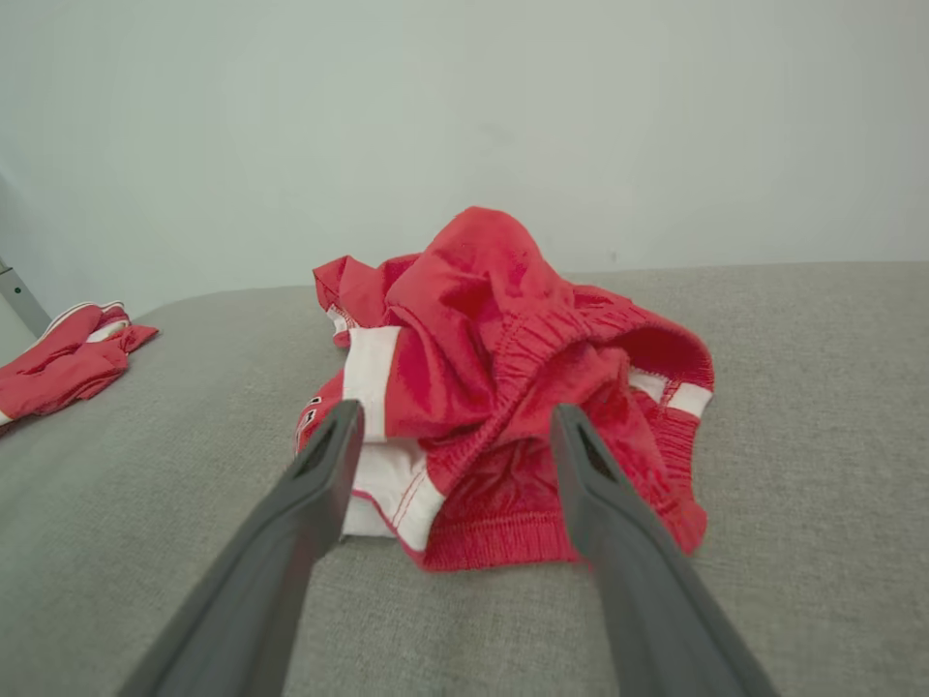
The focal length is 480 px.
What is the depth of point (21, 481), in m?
0.286
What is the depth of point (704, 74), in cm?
47.1
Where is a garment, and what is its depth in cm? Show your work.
Position in the image: (484, 342)
Opposite edges: (505, 214), (505, 563)
Size in the image = 563 - 214 = 349 px
Real size ~ 12.8 cm
Distance from the camera = focal length * real size / size in the image = 480 * 12.8 / 349 = 17.6 cm
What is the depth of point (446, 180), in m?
0.627
